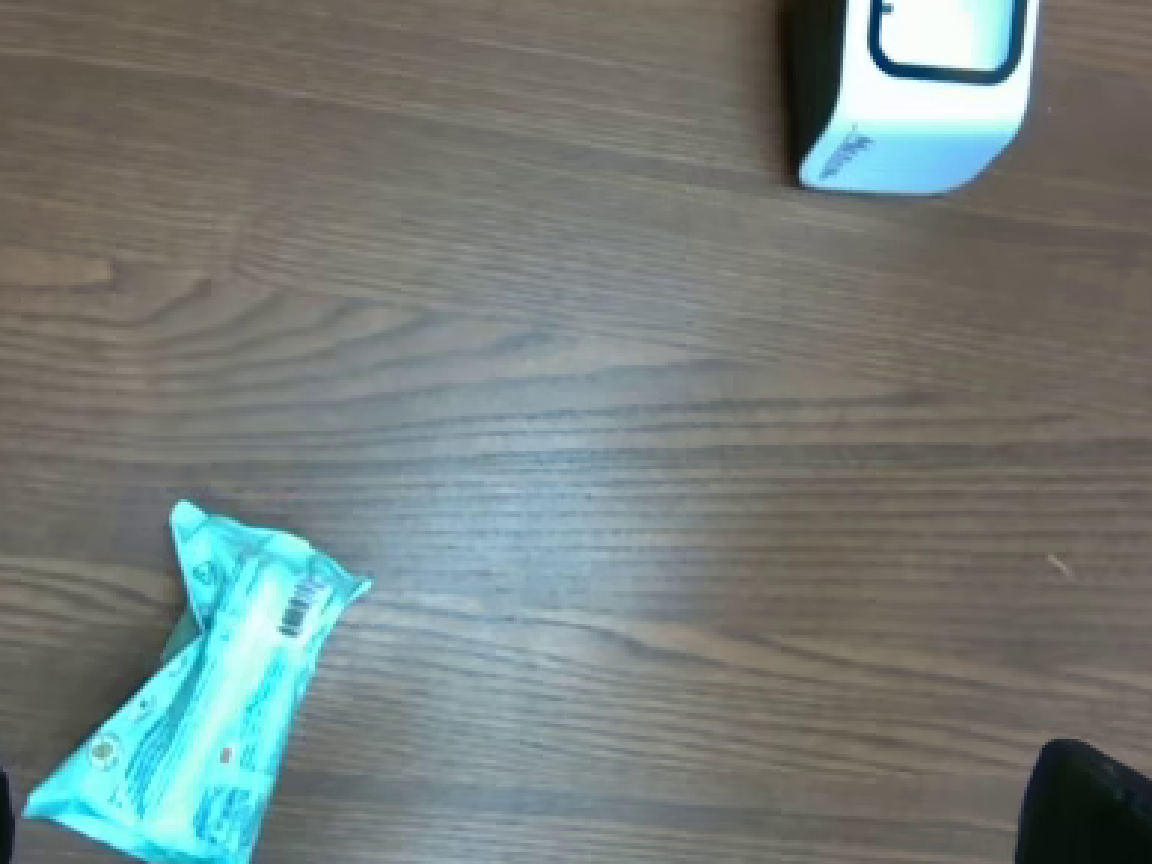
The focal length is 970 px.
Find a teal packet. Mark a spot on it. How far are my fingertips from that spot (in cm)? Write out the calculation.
Where the fingertips would meet: pixel (491, 796), depth ≈ 9.5 cm
Teal packet: pixel (161, 788), depth ≈ 33.5 cm
Forward = object depth − fingertip depth = 33.5 − 9.5 = 24.0 cm
Right of the fingertips ≈ -11.7 cm
Down from the fingertips ≈ 8.2 cm
Total distance = √(forward² + right² + down²) = √(24.0² + (-11.7)² + 8.2²) = 27.9 cm
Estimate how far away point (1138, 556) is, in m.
0.456
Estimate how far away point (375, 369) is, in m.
0.409
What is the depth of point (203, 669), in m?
0.345
